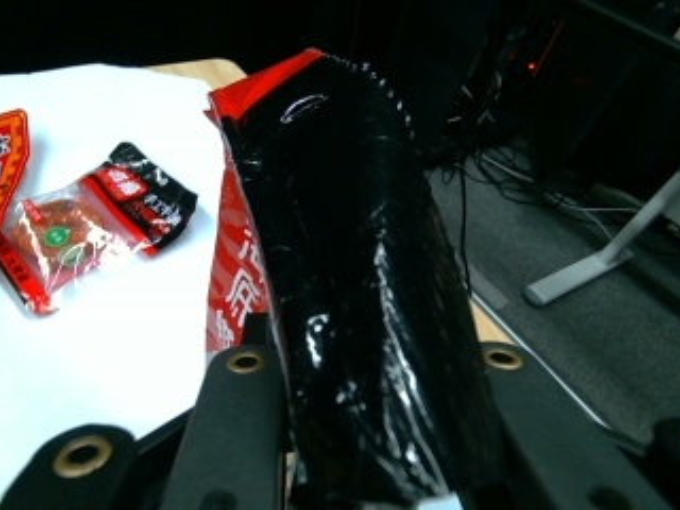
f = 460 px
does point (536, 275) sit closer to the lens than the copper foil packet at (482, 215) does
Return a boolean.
Copper foil packet not visible.
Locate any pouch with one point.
(355, 287)
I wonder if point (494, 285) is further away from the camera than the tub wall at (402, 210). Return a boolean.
Not in this picture.
